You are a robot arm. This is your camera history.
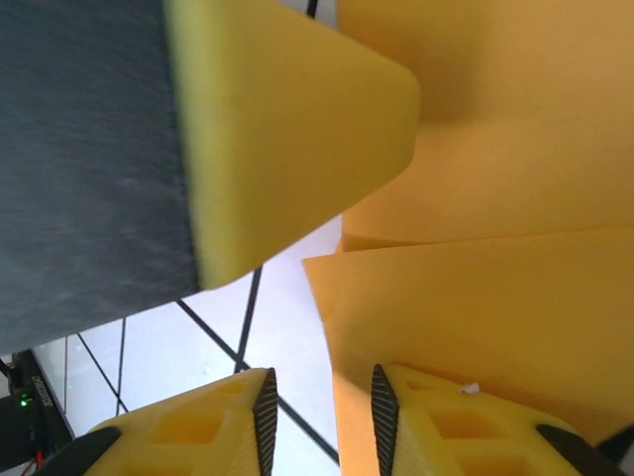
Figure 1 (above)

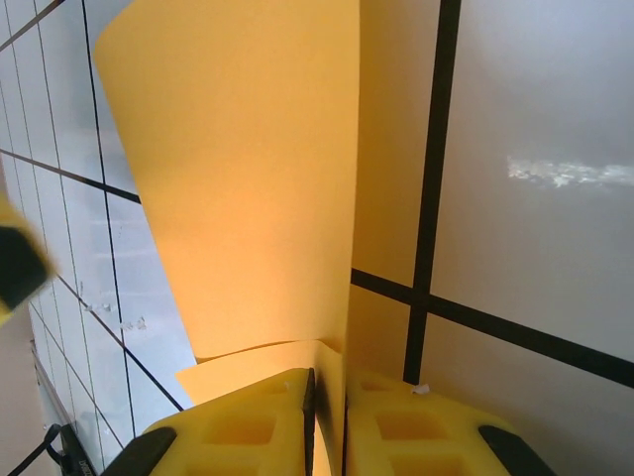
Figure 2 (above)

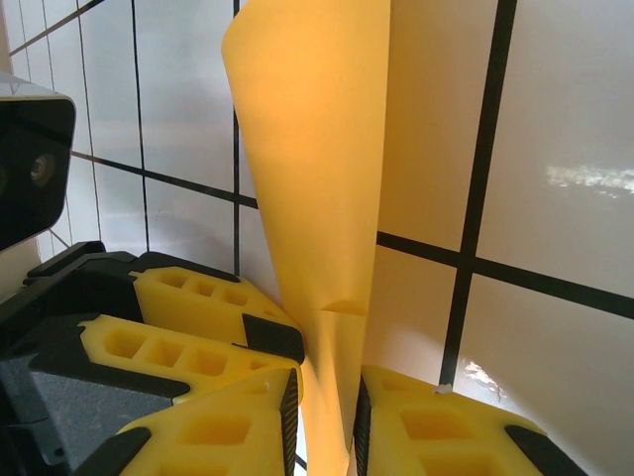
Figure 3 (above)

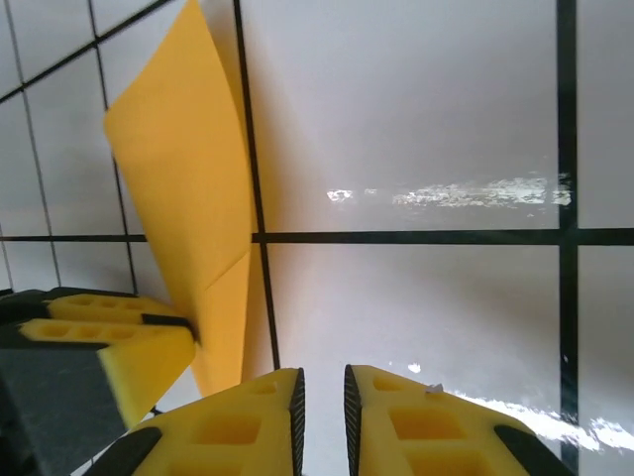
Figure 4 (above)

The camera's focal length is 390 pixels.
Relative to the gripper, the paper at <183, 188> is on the left.
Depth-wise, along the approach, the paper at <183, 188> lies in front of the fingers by 91 mm.
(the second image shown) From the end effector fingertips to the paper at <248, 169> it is 60 mm.
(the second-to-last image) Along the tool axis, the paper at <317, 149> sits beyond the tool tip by 43 mm.
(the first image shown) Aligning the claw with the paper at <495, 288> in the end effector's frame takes 33 mm to the right and 30 mm up.
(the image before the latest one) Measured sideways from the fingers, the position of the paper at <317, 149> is 2 mm to the left.
